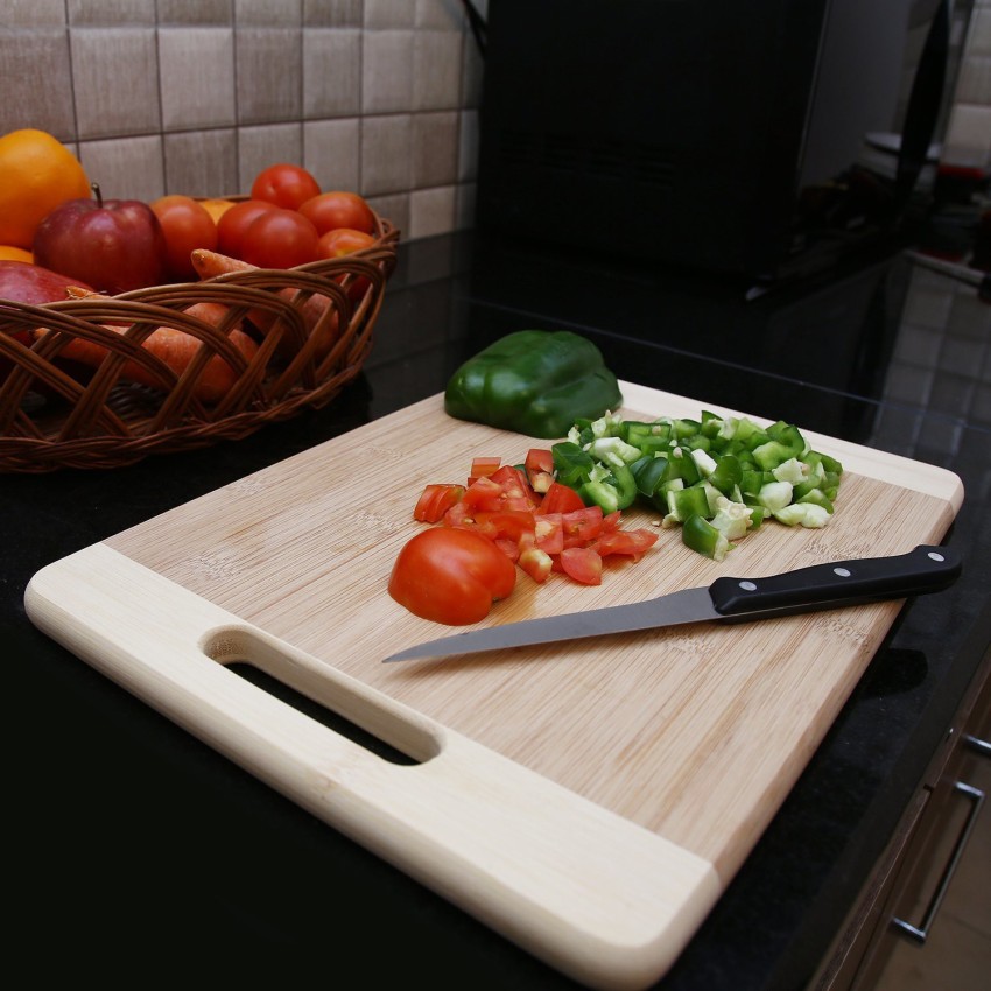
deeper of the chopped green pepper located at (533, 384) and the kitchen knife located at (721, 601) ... The chopped green pepper
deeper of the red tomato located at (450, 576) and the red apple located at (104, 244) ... The red apple
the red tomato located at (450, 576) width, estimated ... 5 centimeters
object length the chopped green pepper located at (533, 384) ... 9 centimeters
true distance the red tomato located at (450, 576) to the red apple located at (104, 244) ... 25 centimeters
